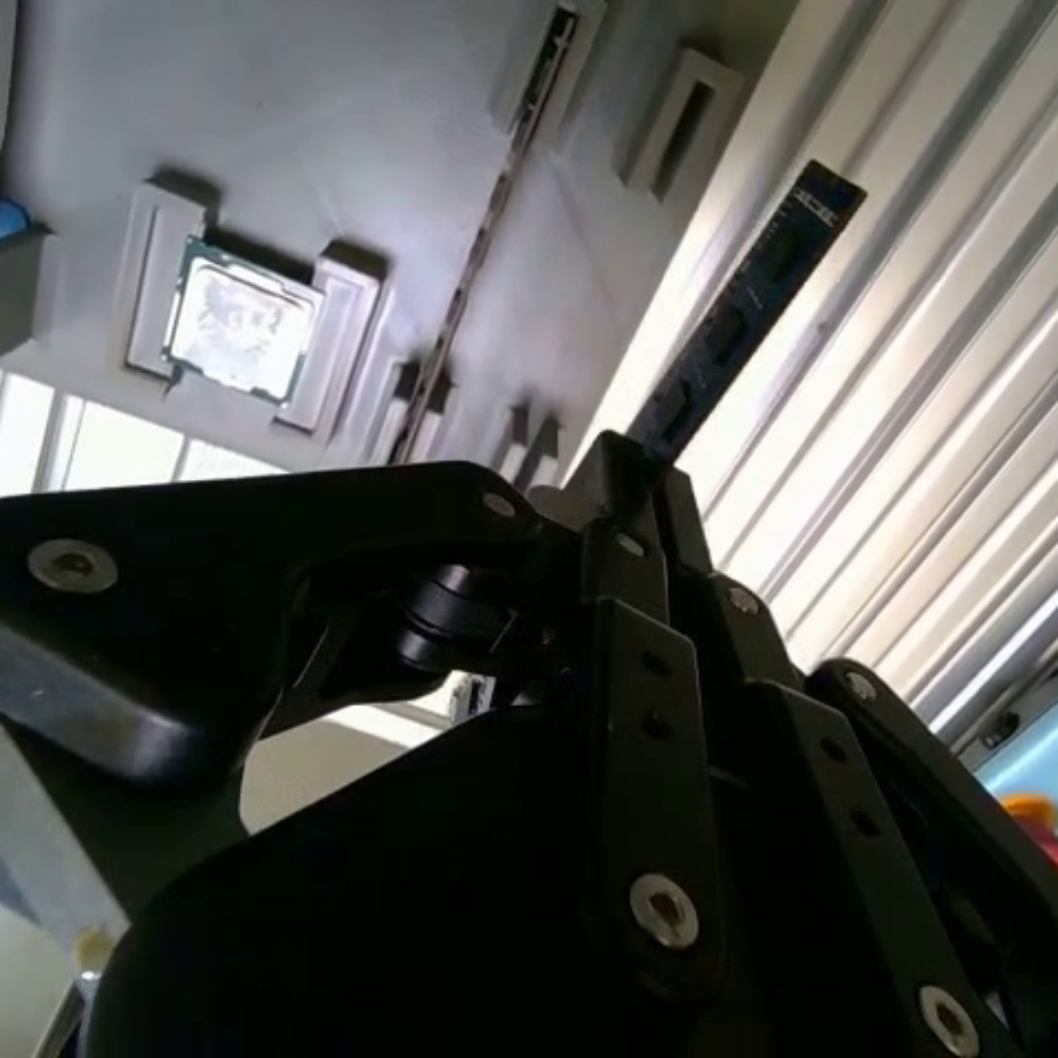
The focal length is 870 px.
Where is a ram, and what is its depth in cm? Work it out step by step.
Location: (746, 307)
Endpoints: (651, 449), (839, 177)
Span in pixels = √((839 − 651)² + (449 − 177)²) = 331 px
Actual span ≈ 5.2 cm
Distance from the camera = focal length × actual span ÷ span in pixels = 870 × 5.2 ÷ 331 = 13.7 cm
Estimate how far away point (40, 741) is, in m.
0.07
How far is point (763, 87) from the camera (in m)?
0.23
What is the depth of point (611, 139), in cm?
22.9
